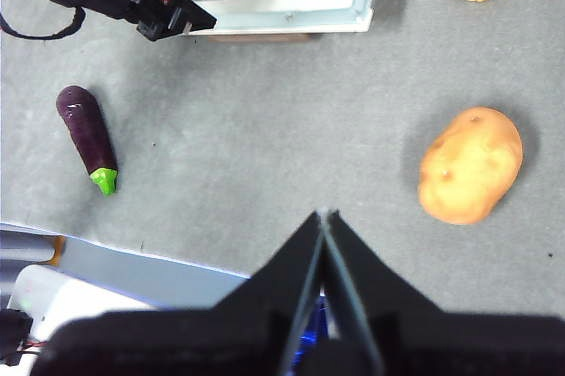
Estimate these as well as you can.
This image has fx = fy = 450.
To spot the brownish-orange potato near the end of an edge-to-edge sweep of the photo, should the sweep begin at the left or right edge?
[A] right [B] left
Answer:
[B]
Suppose a robot drags the brownish-orange potato a little to the right. Relative to the image, is that toward the centre or away from the centre?
[A] away from the centre [B] toward the centre
Answer:
[A]
